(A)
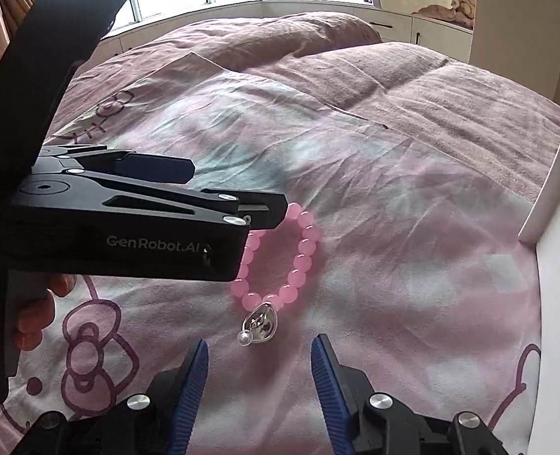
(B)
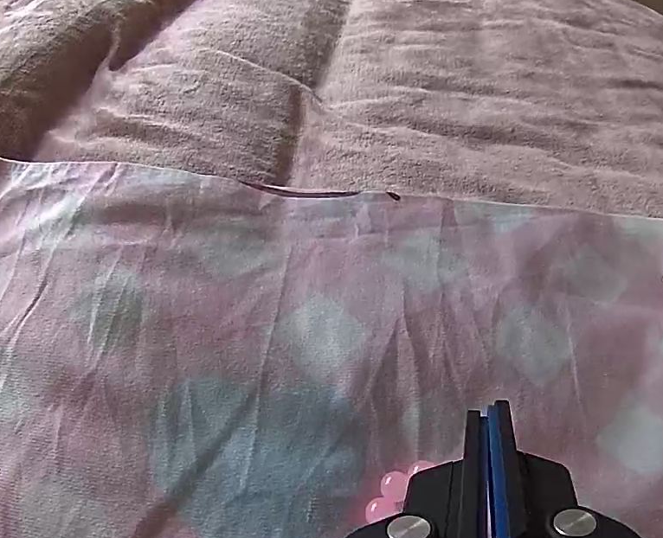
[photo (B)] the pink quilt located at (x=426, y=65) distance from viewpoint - 44.4 cm
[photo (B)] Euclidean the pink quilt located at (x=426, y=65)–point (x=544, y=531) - 43.6 cm
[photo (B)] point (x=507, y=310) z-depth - 24.5 cm
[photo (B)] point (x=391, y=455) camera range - 20.1 cm
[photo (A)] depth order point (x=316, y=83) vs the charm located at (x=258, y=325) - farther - point (x=316, y=83)
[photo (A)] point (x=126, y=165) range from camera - 16.3 cm
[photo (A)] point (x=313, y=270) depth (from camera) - 19.4 cm
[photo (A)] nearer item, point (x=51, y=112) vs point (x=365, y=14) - point (x=51, y=112)
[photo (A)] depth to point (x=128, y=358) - 15.4 cm
